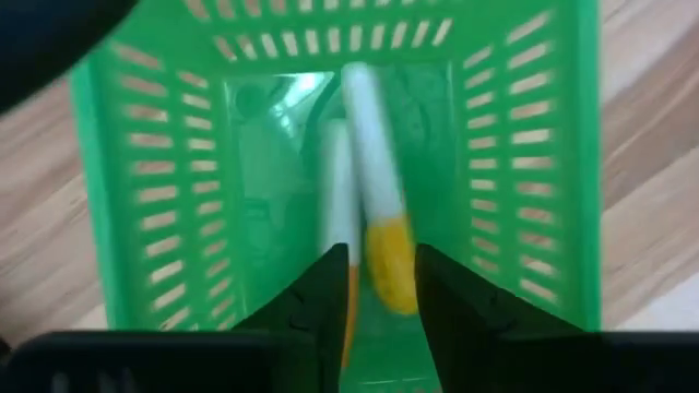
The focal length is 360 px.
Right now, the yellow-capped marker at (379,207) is 1.7 cm from the gripper tips.
